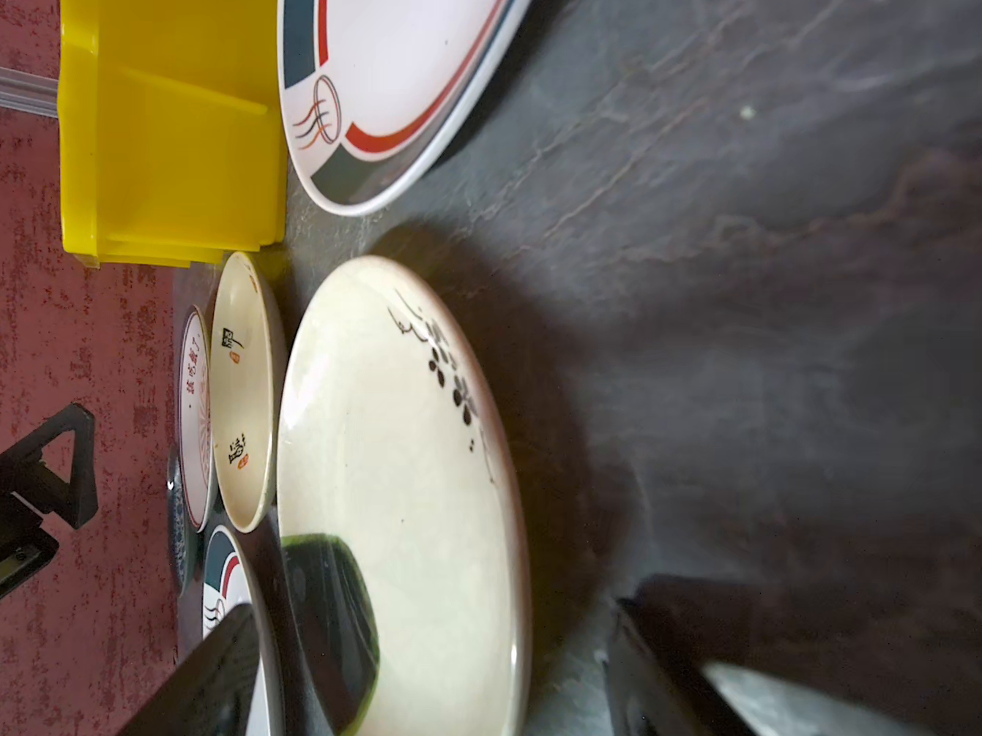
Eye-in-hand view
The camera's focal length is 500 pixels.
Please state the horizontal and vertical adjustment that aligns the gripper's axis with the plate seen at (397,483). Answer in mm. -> 7 millimetres left / 23 millimetres down
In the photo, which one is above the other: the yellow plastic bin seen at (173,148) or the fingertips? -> The yellow plastic bin seen at (173,148)
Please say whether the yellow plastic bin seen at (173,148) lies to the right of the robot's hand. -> No
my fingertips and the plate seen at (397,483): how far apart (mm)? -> 72 millimetres
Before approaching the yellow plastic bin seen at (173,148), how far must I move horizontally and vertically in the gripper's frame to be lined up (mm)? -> 116 millimetres left / 64 millimetres up
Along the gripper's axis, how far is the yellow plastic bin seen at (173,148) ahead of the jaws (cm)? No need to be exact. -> 19 centimetres
